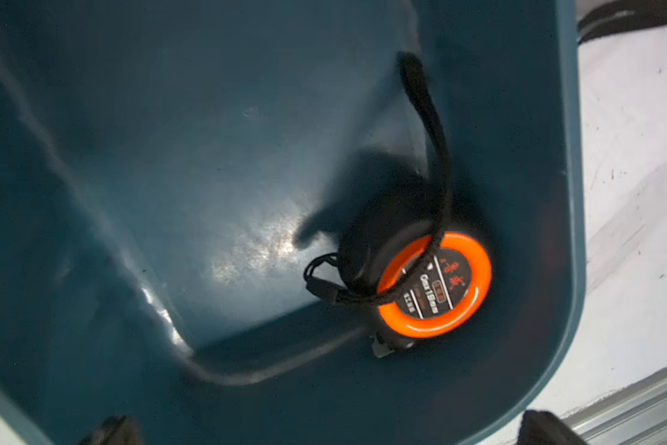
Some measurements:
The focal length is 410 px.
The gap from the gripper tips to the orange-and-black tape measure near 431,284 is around 7.5 cm.
